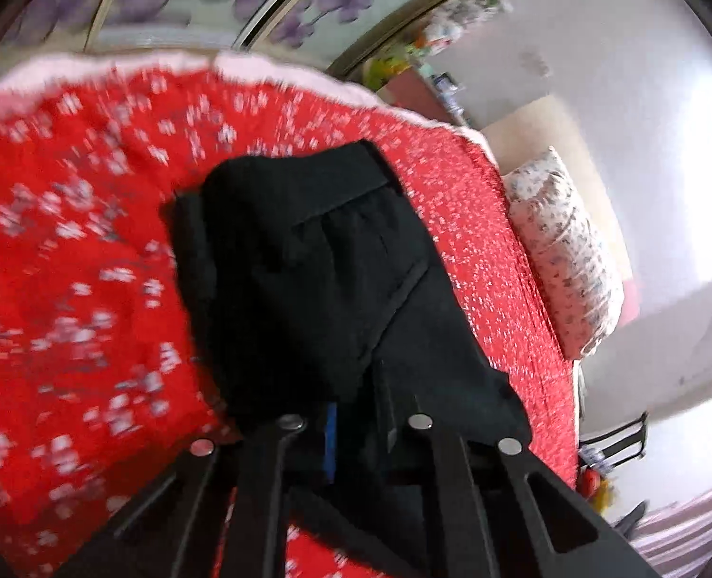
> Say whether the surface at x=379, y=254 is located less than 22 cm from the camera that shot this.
yes
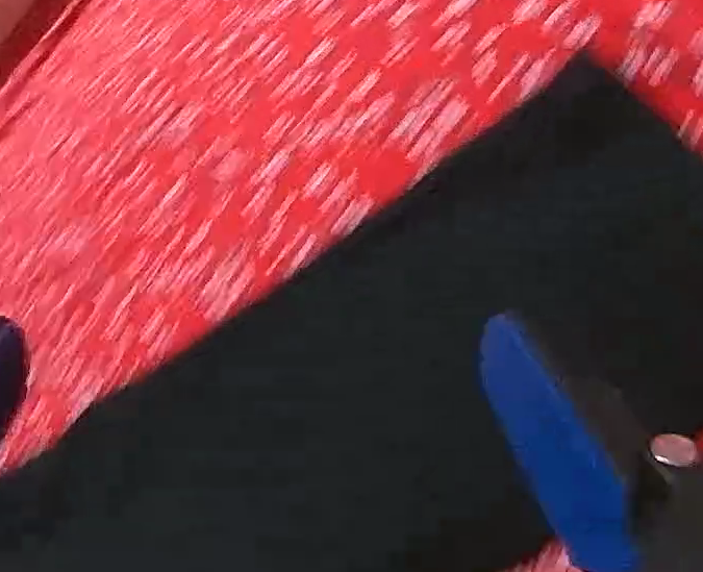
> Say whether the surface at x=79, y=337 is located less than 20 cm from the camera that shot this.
no
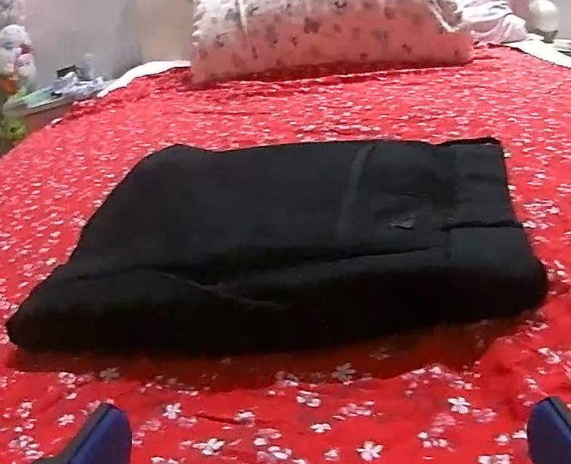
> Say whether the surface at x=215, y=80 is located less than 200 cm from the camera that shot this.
yes
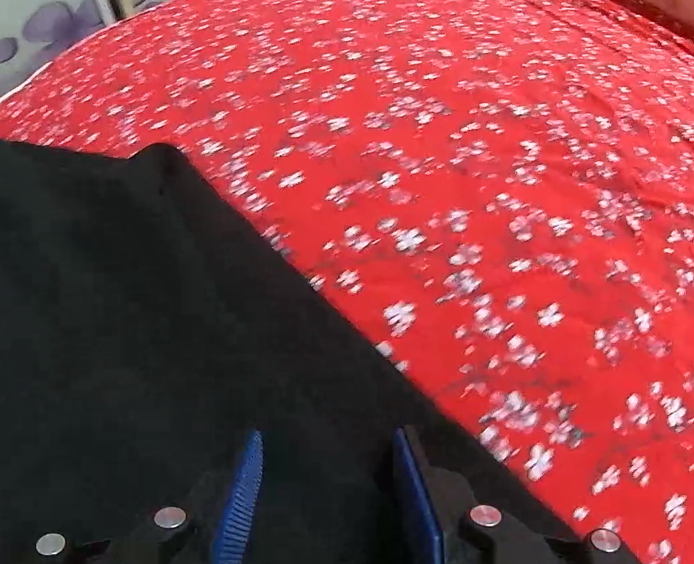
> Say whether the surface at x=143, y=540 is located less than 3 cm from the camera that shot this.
no
